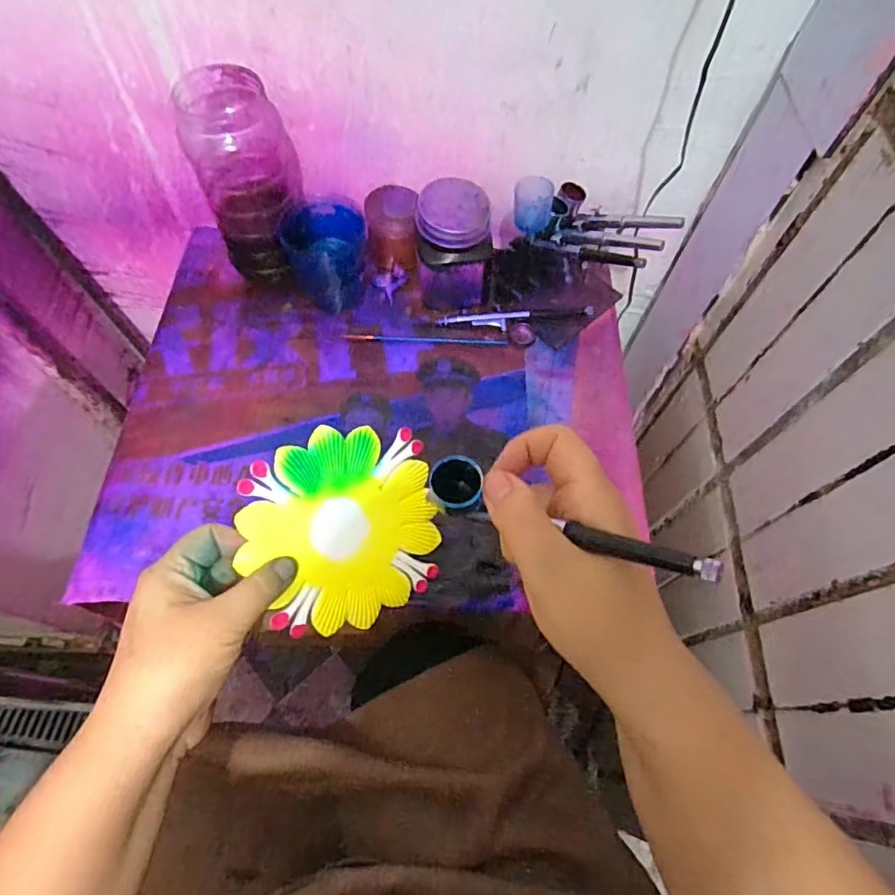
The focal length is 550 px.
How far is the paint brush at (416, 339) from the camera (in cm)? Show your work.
Opposite edges: (343, 336), (509, 344)
True size parallel to the image plane ≈ 15.7 cm
Size in the image = √((509 - 343)² + (344 - 336)²) = 166 px
Depth = focal length × true size / size in the image = 550 × 15.7 / 166 = 52.0 cm
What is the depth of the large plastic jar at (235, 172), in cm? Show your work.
Opposite edges: (196, 68), (286, 270)
True size parallel to the image plane ≈ 19.7 cm
Size in the image = √((286 - 196)² + (270 - 68)²) = 221 px
Depth = focal length × true size / size in the image = 550 × 19.7 / 221 = 49.0 cm
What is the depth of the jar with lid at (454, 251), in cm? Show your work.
Opposite edges: (451, 177), (456, 310)
True size parallel to the image plane ≈ 12.2 cm
Size in the image = √((456 - 451)² + (310 - 177)²) = 133 px
Depth = focal length × true size / size in the image = 550 × 12.2 / 133 = 50.5 cm
